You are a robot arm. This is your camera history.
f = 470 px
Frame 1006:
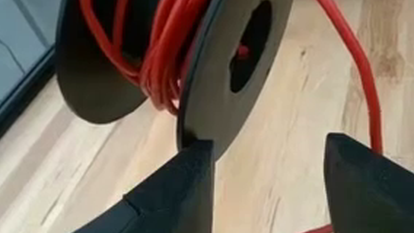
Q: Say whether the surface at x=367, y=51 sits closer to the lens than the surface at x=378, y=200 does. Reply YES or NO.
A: NO.
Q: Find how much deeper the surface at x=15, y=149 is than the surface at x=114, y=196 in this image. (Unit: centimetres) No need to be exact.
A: 10
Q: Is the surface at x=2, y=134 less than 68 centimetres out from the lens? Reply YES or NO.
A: YES.
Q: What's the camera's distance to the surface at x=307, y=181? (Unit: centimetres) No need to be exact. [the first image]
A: 35
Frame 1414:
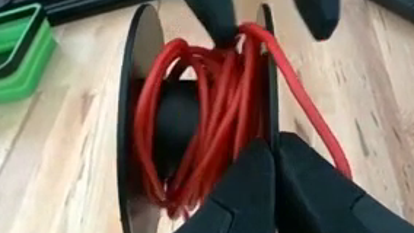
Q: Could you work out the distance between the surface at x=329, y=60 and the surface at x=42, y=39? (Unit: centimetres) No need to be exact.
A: 33
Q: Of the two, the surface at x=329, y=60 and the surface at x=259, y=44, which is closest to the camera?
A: surface at x=259, y=44
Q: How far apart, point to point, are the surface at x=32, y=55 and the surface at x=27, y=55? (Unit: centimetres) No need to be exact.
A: 1
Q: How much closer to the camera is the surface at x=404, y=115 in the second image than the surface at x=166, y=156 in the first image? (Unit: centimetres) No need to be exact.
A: 9
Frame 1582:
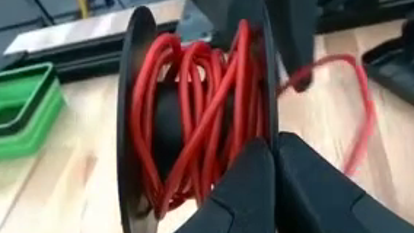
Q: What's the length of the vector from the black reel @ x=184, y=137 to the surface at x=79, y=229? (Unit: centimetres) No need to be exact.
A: 35
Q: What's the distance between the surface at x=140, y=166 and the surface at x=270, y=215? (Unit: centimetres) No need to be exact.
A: 5
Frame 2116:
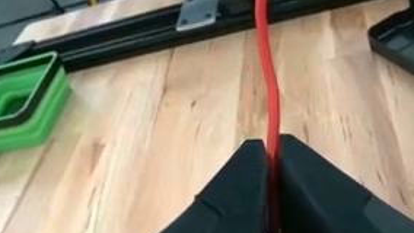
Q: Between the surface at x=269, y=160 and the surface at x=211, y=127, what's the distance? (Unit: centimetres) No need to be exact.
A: 36
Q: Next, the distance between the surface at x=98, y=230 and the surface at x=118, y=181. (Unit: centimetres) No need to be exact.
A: 5
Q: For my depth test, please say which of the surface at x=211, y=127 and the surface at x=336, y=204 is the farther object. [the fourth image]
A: surface at x=211, y=127
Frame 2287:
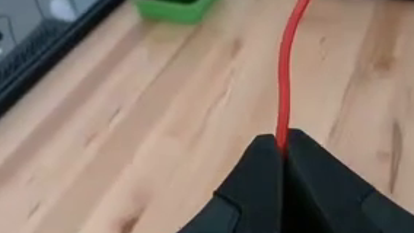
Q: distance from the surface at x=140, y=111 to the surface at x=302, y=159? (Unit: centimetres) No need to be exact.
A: 46
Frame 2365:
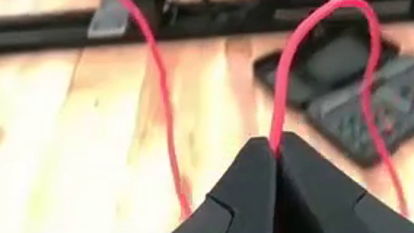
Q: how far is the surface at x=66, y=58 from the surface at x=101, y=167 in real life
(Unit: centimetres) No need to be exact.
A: 22
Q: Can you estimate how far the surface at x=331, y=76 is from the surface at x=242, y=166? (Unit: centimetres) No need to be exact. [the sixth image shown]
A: 46
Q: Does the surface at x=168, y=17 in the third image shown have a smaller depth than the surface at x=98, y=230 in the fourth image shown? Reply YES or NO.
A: NO.
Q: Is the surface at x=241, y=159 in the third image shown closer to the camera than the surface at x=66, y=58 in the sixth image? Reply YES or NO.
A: YES.
